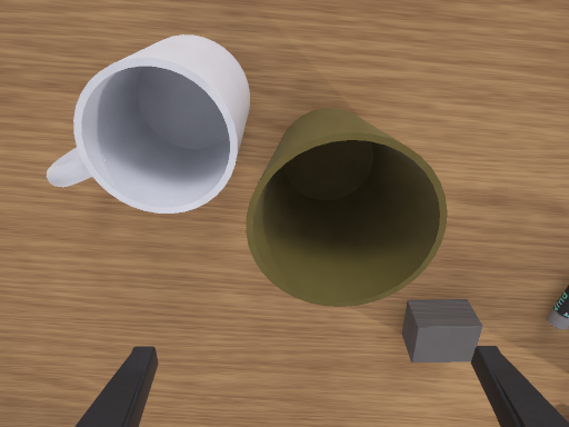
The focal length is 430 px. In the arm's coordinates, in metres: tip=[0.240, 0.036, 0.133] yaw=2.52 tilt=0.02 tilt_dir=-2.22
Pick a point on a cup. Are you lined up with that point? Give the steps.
Cup: pixel (343, 212)
Spot straight below the gripper: (299, 173)
Offset right in the image ~ 0.026 m
Offset up in the image ~ -0.018 m
Image right, in the arm's axes = (cos(yaw), sin(yaw)) = (cos(2.52), sin(2.52)) = (-0.813, 0.582)
Image up, in the arm's axes = (-sin(yaw), cos(yaw)) = (-0.582, -0.813)
Move = offset right * image right + offset up * image up = 0.026 * (-0.813, 0.582) + (-0.018) * (-0.582, -0.813) = (-0.011, 0.030) m
Goal = tip + move = (0.240, 0.036) + (-0.011, 0.030) = (0.229, 0.066) m
Distance to move = sqrt((-0.011)**2 + 0.030**2) = 0.032 m
Lined up (within 0.02 m)? 0.032 >= 0.02, so no
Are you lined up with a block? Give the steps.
Block: pixel (440, 330)
Spot straight below the gripper: (299, 173)
Offset right in the image ~ 0.096 m
Offset up in the image ~ -0.103 m
Image right, in the arm's axes = (cos(yaw), sin(yaw)) = (cos(2.52), sin(2.52)) = (-0.813, 0.582)
Image up, in the arm's axes = (-sin(yaw), cos(yaw)) = (-0.582, -0.813)
Move = offset right * image right + offset up * image up = 0.096 * (-0.813, 0.582) + (-0.103) * (-0.582, -0.813) = (-0.018, 0.140) m
Goal = tip + move = (0.240, 0.036) + (-0.018, 0.140) = (0.222, 0.176) m
Distance to move = sqrt((-0.018)**2 + 0.140**2) = 0.141 m
Lined up (within 0.02 m)? 0.141 >= 0.02, so no
